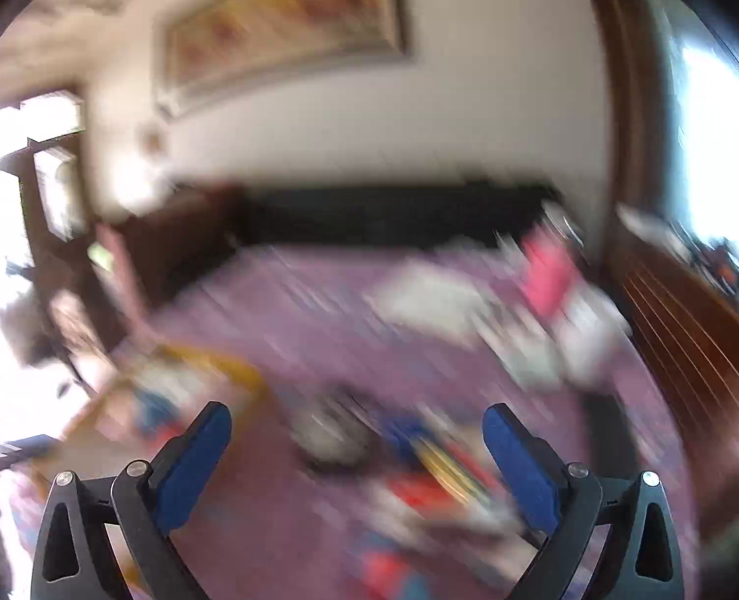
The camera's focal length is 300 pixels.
Euclidean distance the tray at [214, 365] to the point at [545, 126]: 1.852m
estimated depth of the point at [481, 496]: 0.225m
Euclidean the point at [481, 496]–the point at [536, 145]: 1.756m
the tray at [214, 365] z distance from camera: 0.371m
the point at [482, 107] camera range: 1.335m
